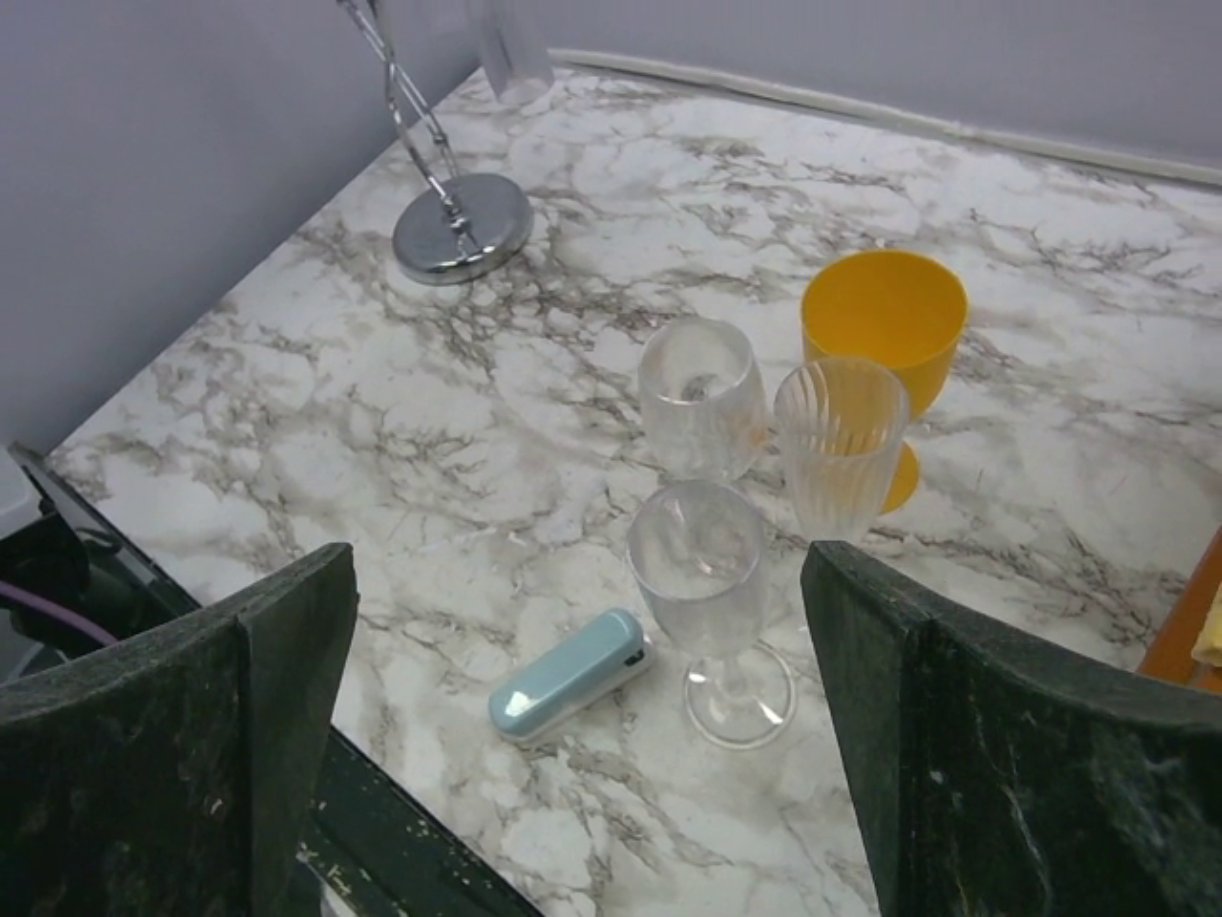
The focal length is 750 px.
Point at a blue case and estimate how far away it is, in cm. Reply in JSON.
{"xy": [604, 654], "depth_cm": 44.1}
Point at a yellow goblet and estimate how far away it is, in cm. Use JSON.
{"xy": [888, 306], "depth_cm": 41.8}
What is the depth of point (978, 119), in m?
0.699
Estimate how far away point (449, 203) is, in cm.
73.4
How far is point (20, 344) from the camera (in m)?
0.709
